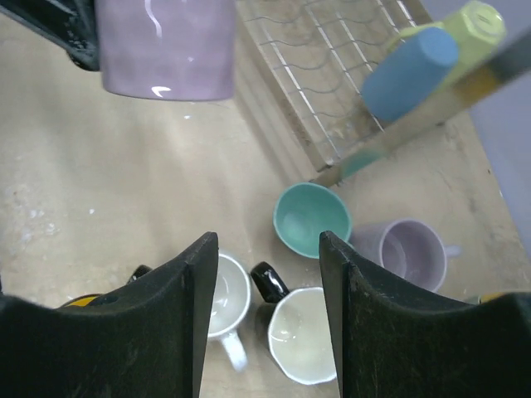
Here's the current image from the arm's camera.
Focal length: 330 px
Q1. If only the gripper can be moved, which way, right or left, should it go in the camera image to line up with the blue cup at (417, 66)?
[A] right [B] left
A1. [A] right

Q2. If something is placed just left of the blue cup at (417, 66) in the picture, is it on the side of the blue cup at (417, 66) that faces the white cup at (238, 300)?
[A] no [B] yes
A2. [B] yes

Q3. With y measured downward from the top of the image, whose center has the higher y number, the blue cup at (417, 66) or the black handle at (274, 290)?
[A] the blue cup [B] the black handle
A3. [B] the black handle

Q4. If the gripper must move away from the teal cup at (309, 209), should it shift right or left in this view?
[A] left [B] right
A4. [A] left

